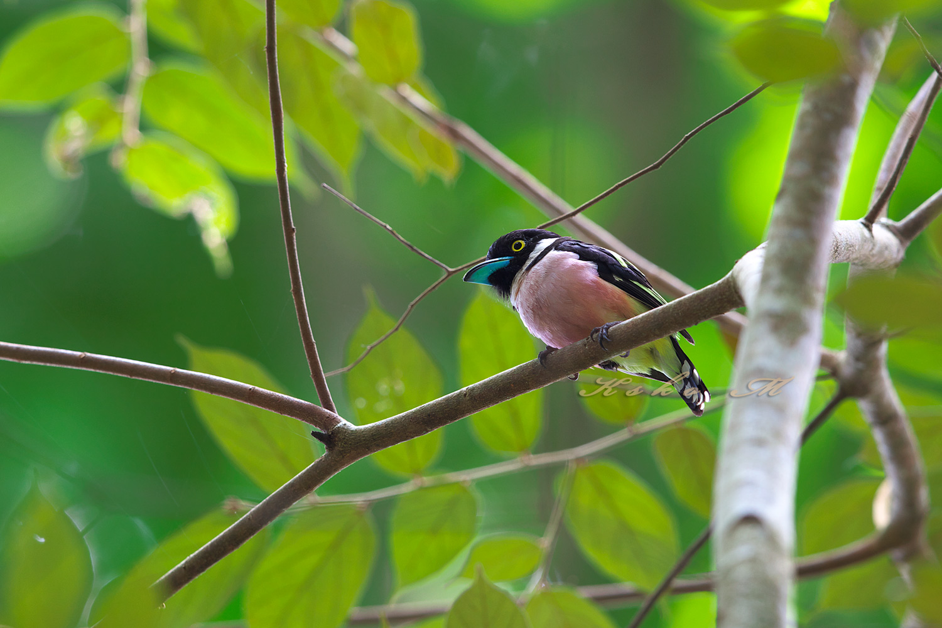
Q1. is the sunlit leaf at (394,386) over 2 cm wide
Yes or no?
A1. Yes.

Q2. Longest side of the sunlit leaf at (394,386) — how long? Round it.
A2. 9 cm.

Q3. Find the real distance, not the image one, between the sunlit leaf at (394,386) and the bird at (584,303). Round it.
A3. 11 cm.

